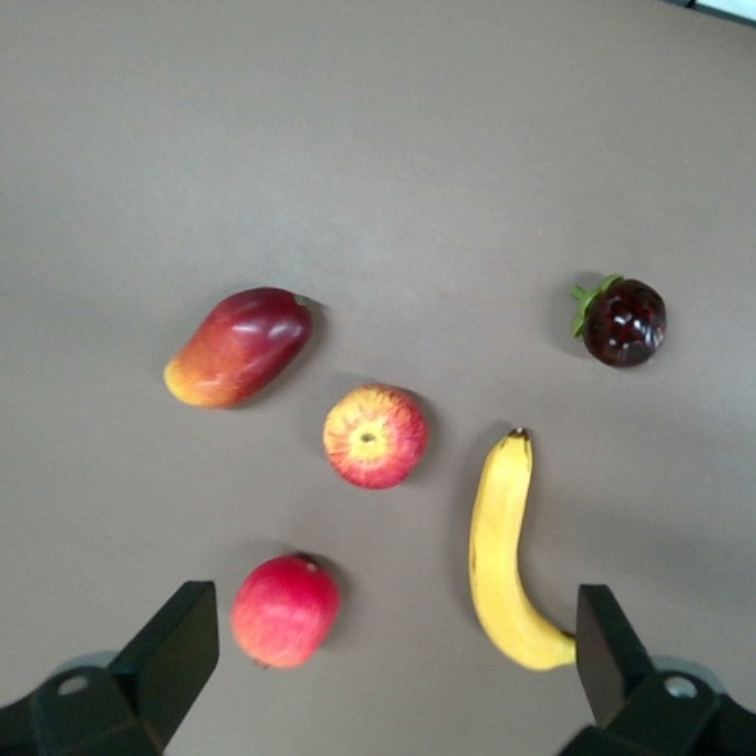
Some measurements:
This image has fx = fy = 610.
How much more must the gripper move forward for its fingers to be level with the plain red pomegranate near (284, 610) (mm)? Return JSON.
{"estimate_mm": 265}
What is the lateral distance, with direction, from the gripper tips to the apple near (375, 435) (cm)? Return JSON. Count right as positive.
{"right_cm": -3.1}
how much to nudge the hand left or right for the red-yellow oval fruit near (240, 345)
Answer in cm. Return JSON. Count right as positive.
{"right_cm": -12.8}
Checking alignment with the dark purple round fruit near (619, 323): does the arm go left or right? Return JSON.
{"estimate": "right"}
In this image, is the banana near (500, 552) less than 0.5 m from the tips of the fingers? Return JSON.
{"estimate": true}
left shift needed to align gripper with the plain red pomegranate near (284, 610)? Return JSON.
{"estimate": true}
